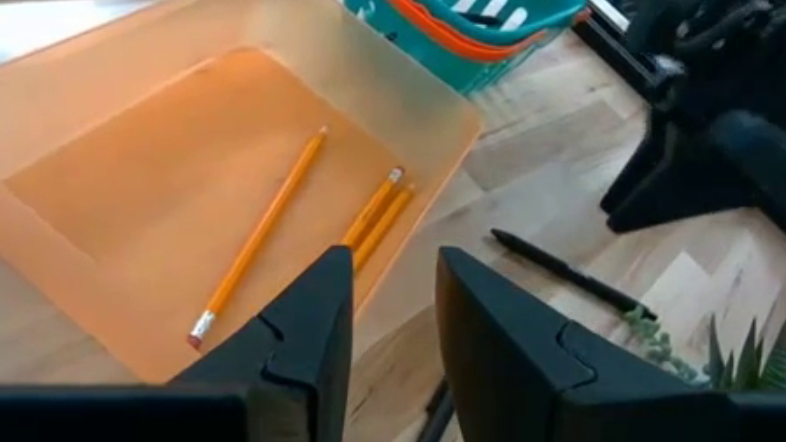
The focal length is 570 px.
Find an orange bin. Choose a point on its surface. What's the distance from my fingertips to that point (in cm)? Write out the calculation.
Where the fingertips would meet: pixel (403, 276), depth: about 11.0 cm
Orange bin: pixel (114, 144), depth: about 31.9 cm
Forward = object depth - fingertip depth = 31.9 - 11.0 = 20.9 cm
Right of the fingertips: about -14.3 cm
Down from the fingertips: about -3.7 cm
Distance = sqrt(forward^2 + right^2 + down^2) = sqrt(20.9^2 + (-14.3)^2 + (-3.7)^2) = 25.6 cm
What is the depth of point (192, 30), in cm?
35.4
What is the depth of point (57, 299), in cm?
24.8
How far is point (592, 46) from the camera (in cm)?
72.3
